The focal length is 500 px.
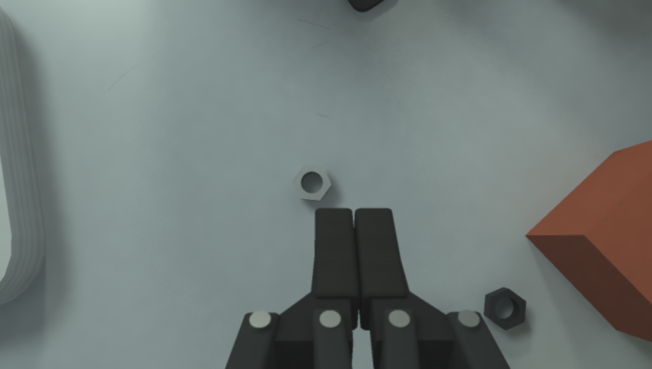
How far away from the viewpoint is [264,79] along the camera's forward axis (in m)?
0.20

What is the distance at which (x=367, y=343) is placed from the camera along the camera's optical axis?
0.19 m

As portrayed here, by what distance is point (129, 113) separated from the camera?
200 mm

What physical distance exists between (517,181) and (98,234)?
0.532ft

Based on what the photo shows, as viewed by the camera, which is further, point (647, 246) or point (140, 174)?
point (140, 174)

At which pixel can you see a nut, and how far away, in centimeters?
[516,313], 18.3 centimeters

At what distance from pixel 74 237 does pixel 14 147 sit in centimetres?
4.0

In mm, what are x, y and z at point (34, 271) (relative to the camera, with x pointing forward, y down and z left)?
(191, 33, 111)

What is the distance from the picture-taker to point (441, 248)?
7.49 inches

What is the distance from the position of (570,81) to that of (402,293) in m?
0.13

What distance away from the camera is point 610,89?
194 millimetres

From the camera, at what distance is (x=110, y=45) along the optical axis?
0.667 feet

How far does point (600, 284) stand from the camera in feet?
0.53

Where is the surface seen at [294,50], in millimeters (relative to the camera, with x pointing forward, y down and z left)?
(200, -53, 13)

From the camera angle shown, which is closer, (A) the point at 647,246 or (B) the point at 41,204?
(A) the point at 647,246

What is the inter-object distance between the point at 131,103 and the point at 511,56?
0.15 meters

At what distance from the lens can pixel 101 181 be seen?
19.8cm
